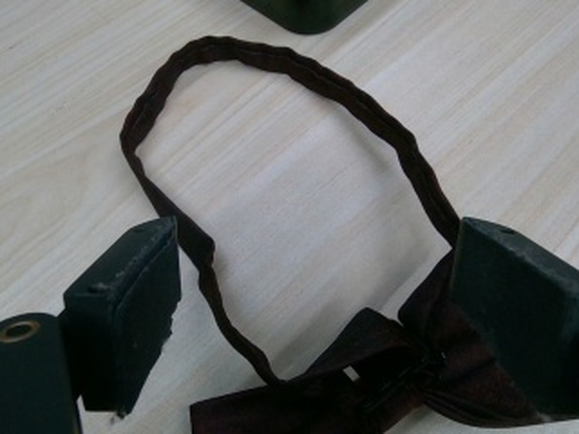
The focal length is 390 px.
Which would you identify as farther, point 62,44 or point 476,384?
point 62,44

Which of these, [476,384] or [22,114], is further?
[22,114]

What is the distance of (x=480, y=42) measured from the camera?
0.190 metres

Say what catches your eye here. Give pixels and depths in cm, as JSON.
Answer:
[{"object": "bow", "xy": [379, 375], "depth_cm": 10.4}]

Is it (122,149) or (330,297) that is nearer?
(330,297)

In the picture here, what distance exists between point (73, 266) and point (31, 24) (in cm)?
15.2

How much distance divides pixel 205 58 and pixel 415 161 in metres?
0.112

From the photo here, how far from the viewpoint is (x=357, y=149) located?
169mm

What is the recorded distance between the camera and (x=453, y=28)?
0.638 ft

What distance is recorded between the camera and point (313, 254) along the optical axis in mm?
151

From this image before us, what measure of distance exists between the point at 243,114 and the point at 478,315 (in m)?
0.131

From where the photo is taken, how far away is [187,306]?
0.474ft

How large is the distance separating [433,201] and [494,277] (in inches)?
2.97

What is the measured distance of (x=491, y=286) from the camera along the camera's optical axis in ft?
0.268

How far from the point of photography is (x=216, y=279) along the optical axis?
5.73 inches

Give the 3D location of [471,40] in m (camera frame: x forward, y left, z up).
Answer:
(0.191, -0.088, 0.085)

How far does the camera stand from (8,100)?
0.191m

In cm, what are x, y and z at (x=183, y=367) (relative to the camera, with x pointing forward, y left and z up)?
(13.6, 3.7, -5.3)
